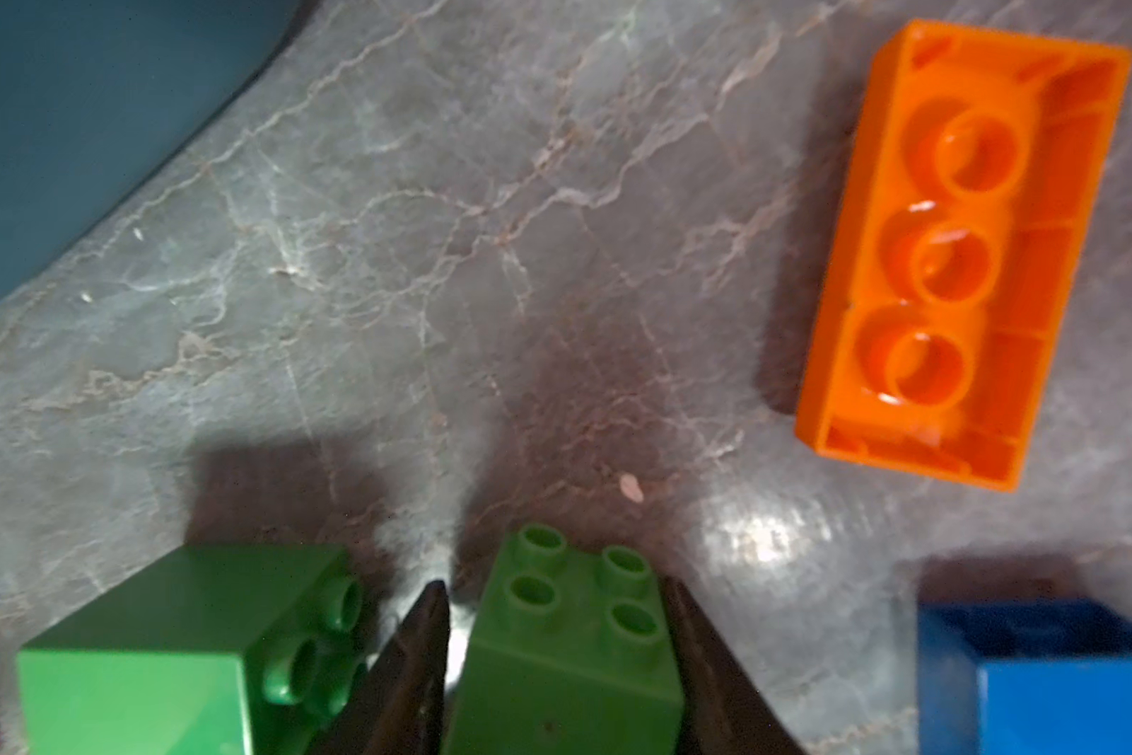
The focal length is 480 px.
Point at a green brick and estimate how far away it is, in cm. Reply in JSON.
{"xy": [567, 689], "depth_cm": 6.7}
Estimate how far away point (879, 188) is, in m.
0.075
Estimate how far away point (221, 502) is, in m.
0.104
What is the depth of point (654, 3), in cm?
8.7
